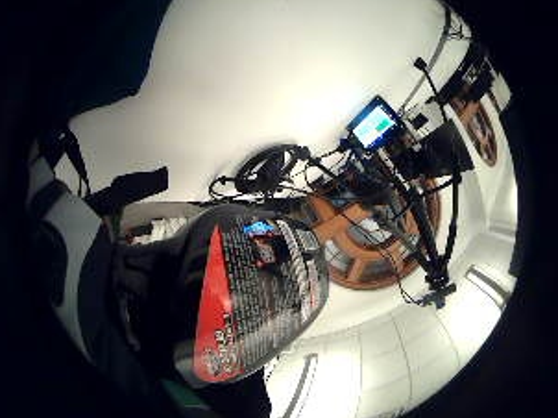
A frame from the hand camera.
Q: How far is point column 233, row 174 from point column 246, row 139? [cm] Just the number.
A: 9
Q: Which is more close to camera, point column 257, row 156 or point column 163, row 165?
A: point column 163, row 165
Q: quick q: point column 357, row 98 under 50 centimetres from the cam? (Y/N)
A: Y
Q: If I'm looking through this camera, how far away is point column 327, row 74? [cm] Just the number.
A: 13
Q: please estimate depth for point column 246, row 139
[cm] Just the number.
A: 19
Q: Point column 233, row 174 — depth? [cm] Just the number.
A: 26
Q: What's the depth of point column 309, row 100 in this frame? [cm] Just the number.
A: 17
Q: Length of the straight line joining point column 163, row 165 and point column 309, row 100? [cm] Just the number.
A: 23
